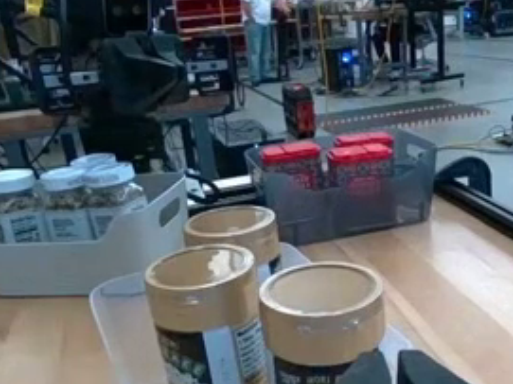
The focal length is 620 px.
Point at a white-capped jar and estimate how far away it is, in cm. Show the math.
Location: (114, 193)
Opposite edges: (88, 204), (142, 191)
Size in the image = √((142 - 88)² + (204 - 191)²) = 56 px
Physical size ≈ 5.0 cm
Depth = focal length · physical size / size in the image = 620 · 5.0 / 56 = 55.4 cm
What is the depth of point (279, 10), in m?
4.645
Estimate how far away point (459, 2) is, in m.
5.030
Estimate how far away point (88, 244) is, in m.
0.555
